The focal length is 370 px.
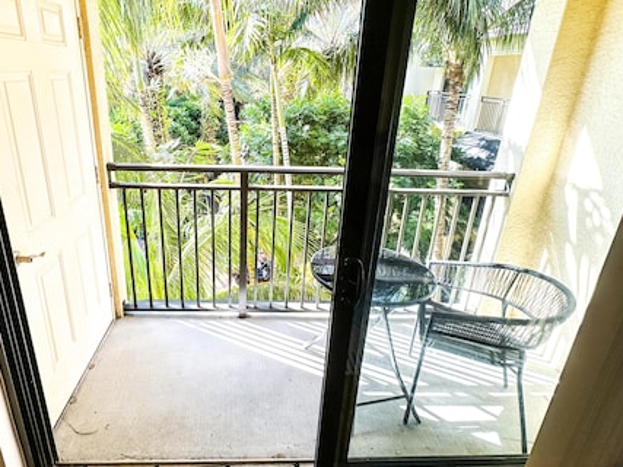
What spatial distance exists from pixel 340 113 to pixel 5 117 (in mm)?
2368

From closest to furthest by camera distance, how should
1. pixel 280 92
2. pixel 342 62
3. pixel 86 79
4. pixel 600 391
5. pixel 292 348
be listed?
1. pixel 600 391
2. pixel 86 79
3. pixel 292 348
4. pixel 342 62
5. pixel 280 92

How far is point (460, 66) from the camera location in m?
1.12

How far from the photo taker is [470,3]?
1081 mm

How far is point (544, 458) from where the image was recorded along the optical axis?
153 centimetres

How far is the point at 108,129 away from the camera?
1.98m

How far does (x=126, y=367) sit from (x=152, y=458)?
0.59 metres

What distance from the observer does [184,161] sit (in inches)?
200

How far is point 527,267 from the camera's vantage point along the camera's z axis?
1.54 metres

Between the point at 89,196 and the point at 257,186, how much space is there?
944 millimetres

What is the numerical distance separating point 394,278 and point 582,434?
82 centimetres

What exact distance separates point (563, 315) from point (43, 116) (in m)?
2.11

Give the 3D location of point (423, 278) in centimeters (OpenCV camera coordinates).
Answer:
(40, 16, 149)

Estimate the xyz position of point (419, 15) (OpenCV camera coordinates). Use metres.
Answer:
(0.27, -0.56, 0.96)

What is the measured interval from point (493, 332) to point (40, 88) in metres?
2.00

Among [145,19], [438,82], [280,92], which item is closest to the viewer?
[438,82]

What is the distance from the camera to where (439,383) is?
5.47ft

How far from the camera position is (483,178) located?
1388 mm

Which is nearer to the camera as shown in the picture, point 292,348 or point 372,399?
point 372,399

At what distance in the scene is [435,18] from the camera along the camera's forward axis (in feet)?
3.31

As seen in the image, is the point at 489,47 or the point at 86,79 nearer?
the point at 489,47

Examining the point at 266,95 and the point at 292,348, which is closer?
the point at 292,348

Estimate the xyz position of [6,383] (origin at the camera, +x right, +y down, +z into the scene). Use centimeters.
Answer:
(-98, 48, 108)
